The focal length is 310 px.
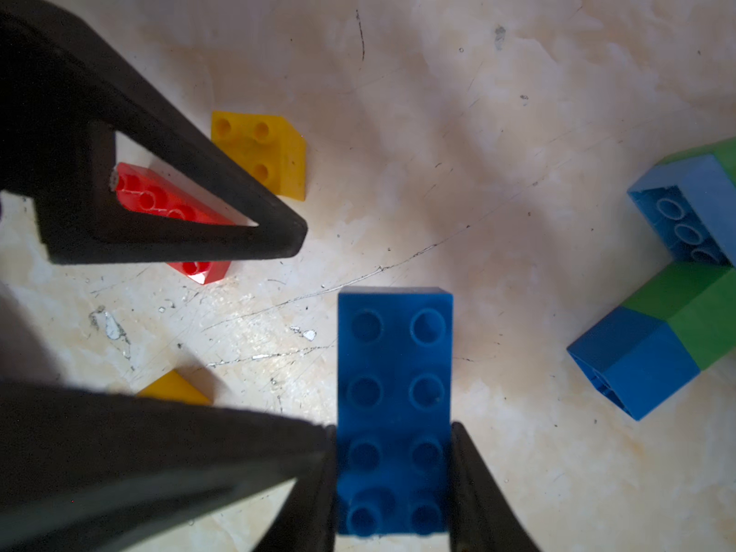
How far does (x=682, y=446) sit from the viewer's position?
178 millimetres

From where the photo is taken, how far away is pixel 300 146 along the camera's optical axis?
15.8 cm

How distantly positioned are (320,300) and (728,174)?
20.0cm

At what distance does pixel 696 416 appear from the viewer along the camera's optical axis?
0.174 meters

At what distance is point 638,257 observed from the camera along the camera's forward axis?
164 millimetres

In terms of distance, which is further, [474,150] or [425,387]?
[474,150]

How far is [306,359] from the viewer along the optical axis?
185mm

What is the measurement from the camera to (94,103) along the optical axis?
2.95 inches

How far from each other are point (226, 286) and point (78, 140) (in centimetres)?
10.9

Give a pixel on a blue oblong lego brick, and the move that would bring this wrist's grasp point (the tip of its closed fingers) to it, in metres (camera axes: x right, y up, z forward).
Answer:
(393, 363), offset (0.002, 0.028, -0.014)

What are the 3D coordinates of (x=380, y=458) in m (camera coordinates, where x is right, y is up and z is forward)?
(0.004, -0.045, 0.082)

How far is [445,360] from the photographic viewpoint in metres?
0.082

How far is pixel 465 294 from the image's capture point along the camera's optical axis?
173 mm

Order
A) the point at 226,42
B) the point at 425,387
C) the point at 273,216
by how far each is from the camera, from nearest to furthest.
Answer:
the point at 425,387 → the point at 273,216 → the point at 226,42

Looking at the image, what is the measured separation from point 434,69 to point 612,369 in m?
0.165

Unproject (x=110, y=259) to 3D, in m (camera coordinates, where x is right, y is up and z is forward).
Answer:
(-0.082, 0.005, 0.103)

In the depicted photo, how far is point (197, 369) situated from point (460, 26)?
230 mm
